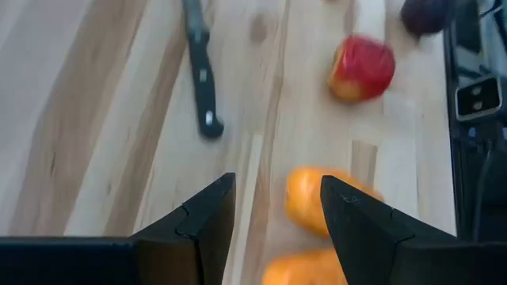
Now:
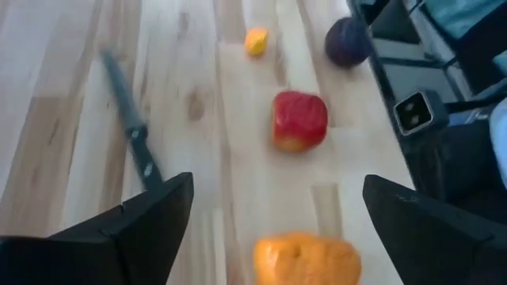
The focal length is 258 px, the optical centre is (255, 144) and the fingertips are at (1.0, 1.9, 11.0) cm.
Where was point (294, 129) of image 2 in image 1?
[358, 73]
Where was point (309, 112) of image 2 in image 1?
[378, 60]
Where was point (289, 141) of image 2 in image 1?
[349, 85]
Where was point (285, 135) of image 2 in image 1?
[347, 78]
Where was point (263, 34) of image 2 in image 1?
out of view
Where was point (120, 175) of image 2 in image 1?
[174, 73]
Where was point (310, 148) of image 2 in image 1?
[365, 101]
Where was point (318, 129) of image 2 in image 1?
[382, 80]
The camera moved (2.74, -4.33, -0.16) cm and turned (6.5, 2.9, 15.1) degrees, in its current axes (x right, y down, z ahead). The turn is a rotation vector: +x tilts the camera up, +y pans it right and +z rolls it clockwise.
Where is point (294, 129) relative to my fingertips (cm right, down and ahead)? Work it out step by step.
Same point in image 1: (358, 73)
Lens distortion: small
Without the rotation = (358, 73) rotated by (-6.5, -2.9, -15.1) degrees = (323, 83)
Parallax in y = 83 − 129 = -46 px
Pixels from centre = 83 − 144 = -61 px
Depth = (focal length × move down − pixels from centre × move ahead) ÷ parallax = (258 × (-4.33) − (-61) × (-0.16)) ÷ (-46) = (-1117.14 − 9.76) ÷ (-46) = -1126.9 ÷ (-46) = 24.5 cm
Right of the camera = (x − centre x) × depth ÷ focal length = (294 − 255) × 24.5 ÷ 258 = 3.7 cm
Down from the camera = (y − centre y) × depth ÷ focal length = (129 − 144) × 24.5 ÷ 258 = -1.4 cm
Offset = (right, down, depth) − fingertips = (3.7, -1.4, 24.5) − (1.0, 1.9, 11.0) = (2.7, -3.3, 13.5) cm
Is that point where the fingertips would close? no
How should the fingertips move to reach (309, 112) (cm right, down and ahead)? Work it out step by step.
Same point in image 1: (378, 60)
Lens distortion: small
Without the rotation = (378, 60) rotated by (-6.5, -2.9, -15.1) degrees = (338, 67)
Parallax in y = 67 − 112 = -45 px
Pixels from centre = 67 − 144 = -77 px
Depth = (focal length × move down − pixels from centre × move ahead) ÷ parallax = (258 × (-4.33) − (-77) × (-0.16)) ÷ (-45) = (-1117.14 − 12.32) ÷ (-45) = -1129.46 ÷ (-45) = 25.1 cm
Right of the camera = (x − centre x) × depth ÷ focal length = (309 − 255) × 25.1 ÷ 258 = 5.3 cm
Down from the camera = (y − centre y) × depth ÷ focal length = (112 − 144) × 25.1 ÷ 258 = -3.1 cm
Offset = (right, down, depth) − fingertips = (5.3, -3.1, 25.1) − (1.0, 1.9, 11.0) = (4.3, -5.0, 14.1) cm
Is that point where the fingertips would close? no
